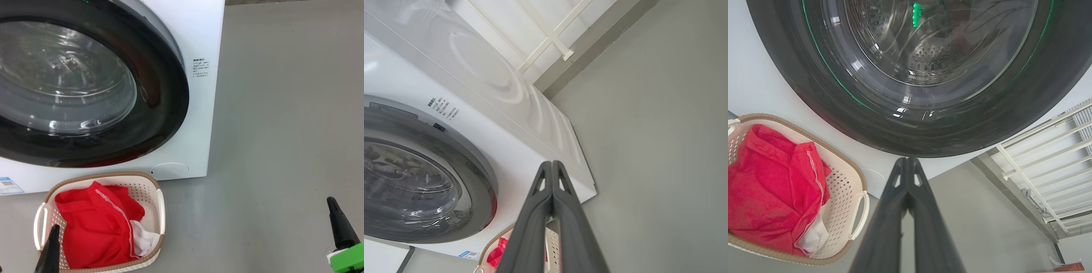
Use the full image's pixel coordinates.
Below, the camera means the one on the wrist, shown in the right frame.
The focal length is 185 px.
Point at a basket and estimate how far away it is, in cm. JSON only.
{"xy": [849, 182], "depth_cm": 45.9}
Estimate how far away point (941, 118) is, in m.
0.352
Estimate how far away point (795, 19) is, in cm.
25.8
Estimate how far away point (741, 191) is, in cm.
32.1
